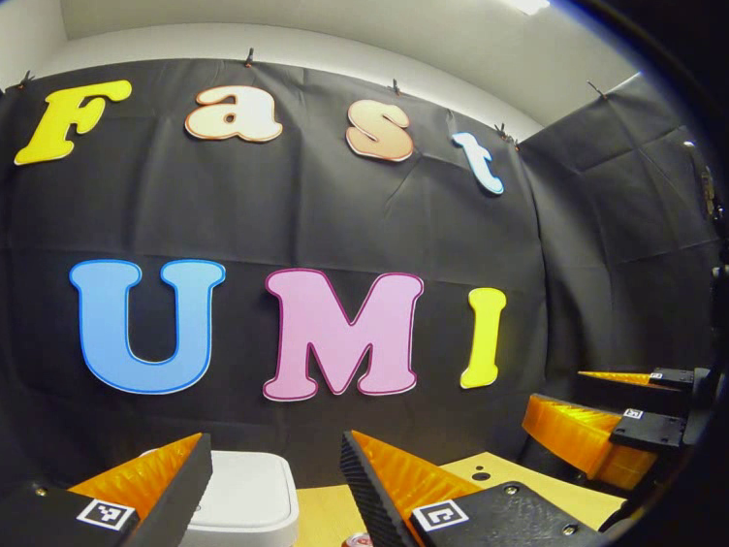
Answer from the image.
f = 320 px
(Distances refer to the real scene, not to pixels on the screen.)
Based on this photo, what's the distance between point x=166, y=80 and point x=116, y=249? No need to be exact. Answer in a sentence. They're about 0.59 meters apart.
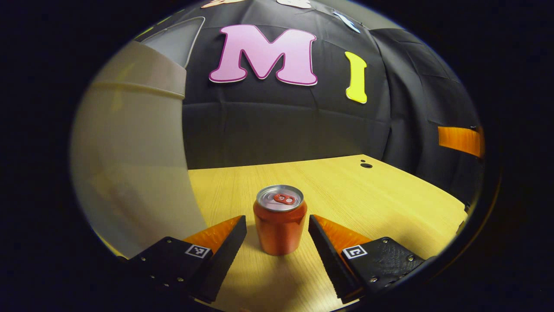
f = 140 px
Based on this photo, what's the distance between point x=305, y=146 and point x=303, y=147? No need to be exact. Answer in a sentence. They're about 0.01 meters apart.
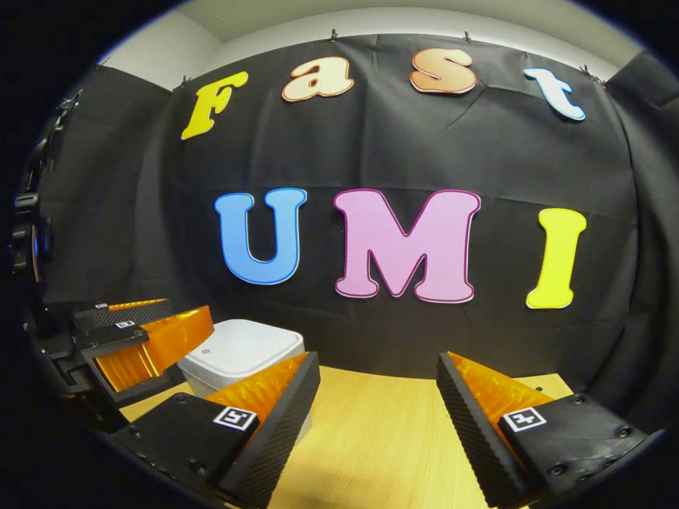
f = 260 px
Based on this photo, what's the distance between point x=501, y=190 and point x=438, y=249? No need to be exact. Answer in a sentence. They're about 0.28 meters apart.
